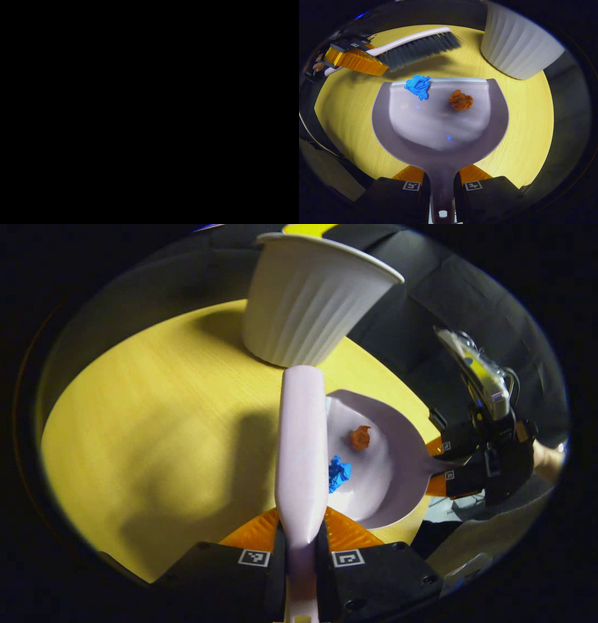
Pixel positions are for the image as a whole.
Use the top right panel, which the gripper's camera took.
Operator: Would you mind estimating how wide the orange wad at pixel <461, 100> is? Give it in centimetres.
Robot: 4.0
Operator: Can you tell how far the orange wad at pixel <461, 100> is from the camera? Give it in centimetres.
Robot: 16.3
